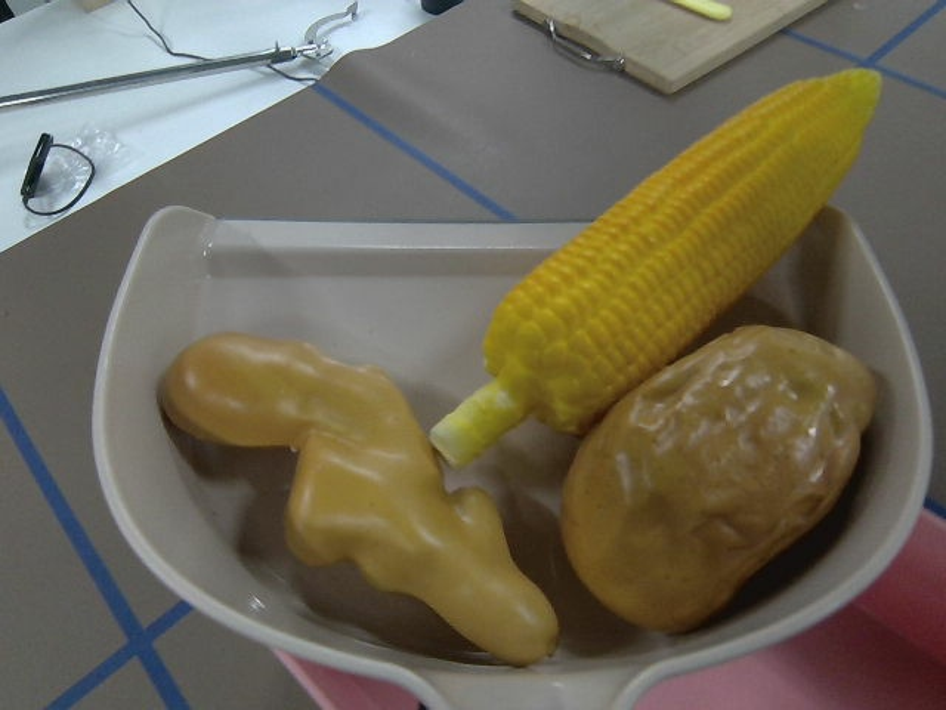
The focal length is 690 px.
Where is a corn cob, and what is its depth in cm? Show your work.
Pixel: (612, 306)
Opposite edges: (613, 207), (709, 324)
Size in the image = sqrt((709 - 613)**2 + (324 - 207)**2) = 151 px
Real size ~ 4.8 cm
Distance = focal length * real size / size in the image = 690 * 4.8 / 151 = 21.9 cm
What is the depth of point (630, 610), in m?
0.18
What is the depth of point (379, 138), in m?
0.62
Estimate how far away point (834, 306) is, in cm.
23.6
